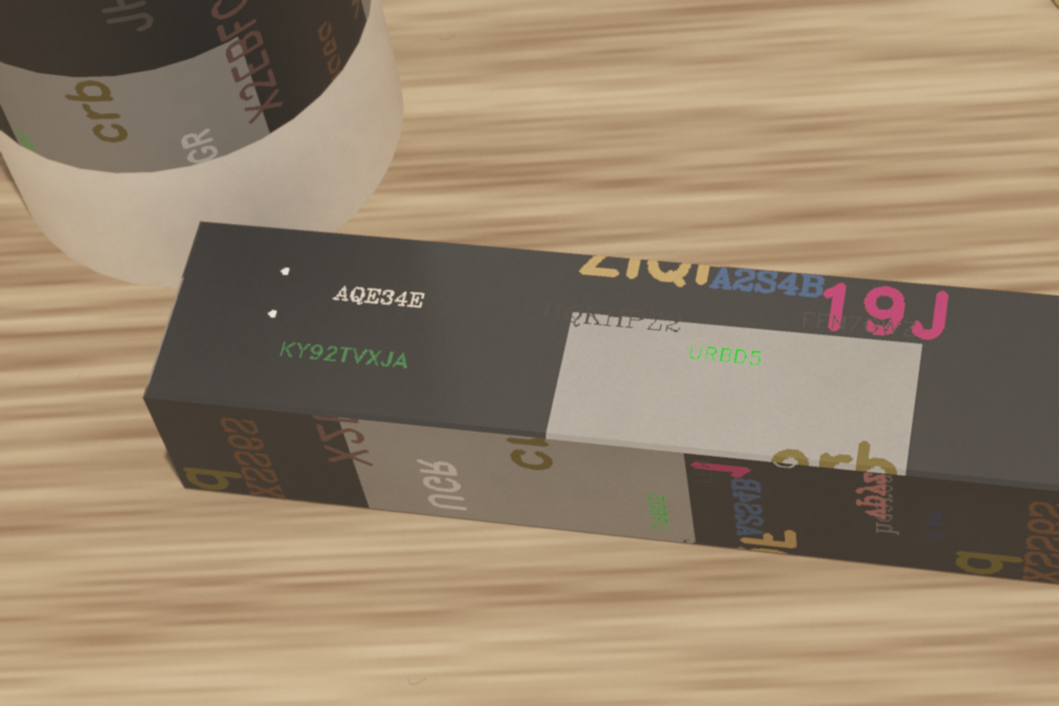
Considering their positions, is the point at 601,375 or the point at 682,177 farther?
the point at 682,177

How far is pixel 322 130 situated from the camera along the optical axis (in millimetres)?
512

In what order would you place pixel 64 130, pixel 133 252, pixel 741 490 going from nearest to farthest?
pixel 741 490
pixel 64 130
pixel 133 252

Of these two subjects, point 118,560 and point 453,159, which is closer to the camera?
point 118,560

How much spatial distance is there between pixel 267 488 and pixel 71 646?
0.049 meters

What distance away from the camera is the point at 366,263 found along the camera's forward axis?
485 millimetres

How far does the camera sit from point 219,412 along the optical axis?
474 mm

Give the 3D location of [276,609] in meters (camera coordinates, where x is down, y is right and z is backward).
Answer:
(0.050, -0.049, -0.486)

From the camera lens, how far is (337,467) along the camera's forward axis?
0.483 m

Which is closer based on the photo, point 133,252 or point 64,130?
point 64,130

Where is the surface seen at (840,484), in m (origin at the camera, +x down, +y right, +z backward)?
(0.024, 0.057, -0.452)

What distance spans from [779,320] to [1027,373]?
4.7cm

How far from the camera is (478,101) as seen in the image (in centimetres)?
55.1

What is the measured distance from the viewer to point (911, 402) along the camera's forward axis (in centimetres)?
45.3

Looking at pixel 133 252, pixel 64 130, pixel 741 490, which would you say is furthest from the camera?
pixel 133 252

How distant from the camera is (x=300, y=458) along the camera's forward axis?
0.483 metres

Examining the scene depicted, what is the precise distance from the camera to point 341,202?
1.743 feet

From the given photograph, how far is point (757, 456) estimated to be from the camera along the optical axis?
0.451 metres

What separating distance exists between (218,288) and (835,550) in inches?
5.10

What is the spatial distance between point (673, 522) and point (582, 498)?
0.018m

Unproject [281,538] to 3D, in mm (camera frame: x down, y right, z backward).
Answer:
(37, -49, -494)

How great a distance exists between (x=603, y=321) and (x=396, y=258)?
1.74 inches

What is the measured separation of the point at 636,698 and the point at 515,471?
0.158 ft
